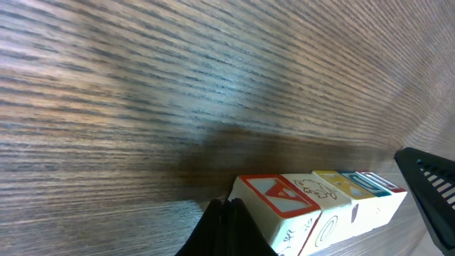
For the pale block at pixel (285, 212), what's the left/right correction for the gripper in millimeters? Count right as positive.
+23
